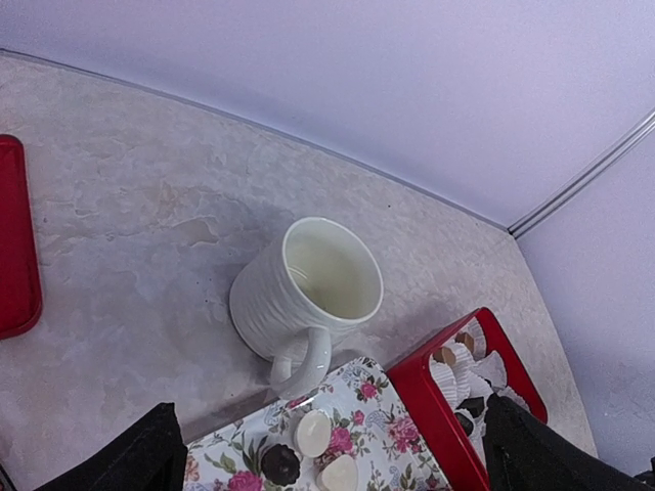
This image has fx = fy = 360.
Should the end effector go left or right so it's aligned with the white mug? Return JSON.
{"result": "left"}
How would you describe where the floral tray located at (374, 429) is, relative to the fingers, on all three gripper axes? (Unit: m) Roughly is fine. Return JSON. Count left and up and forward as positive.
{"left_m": -0.04, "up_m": -0.19, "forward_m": 0.13}
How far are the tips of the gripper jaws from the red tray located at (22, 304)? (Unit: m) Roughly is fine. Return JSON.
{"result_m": 0.23}
